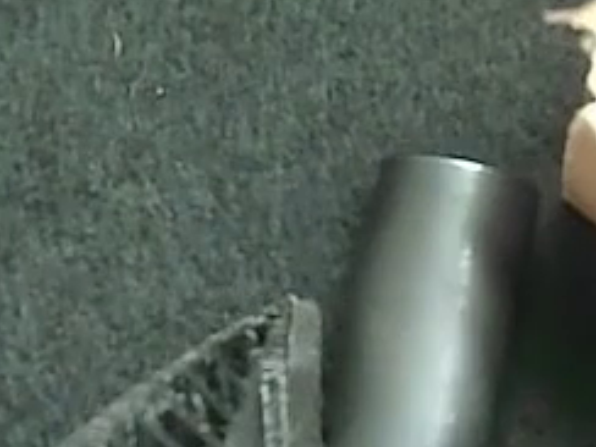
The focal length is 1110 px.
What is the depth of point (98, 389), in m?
0.13
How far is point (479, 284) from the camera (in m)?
0.12
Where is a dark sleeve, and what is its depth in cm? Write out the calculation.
Pixel: (428, 326)
Edge pixels: (334, 303), (508, 343)
Size in the image = sqrt((508 - 334)^2 + (343 - 303)^2) = 179 px
Actual size: about 2.1 cm
Depth = focal length * actual size / size in the image = 1110 * 2.1 / 179 = 13.0 cm
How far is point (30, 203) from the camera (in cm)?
13.9
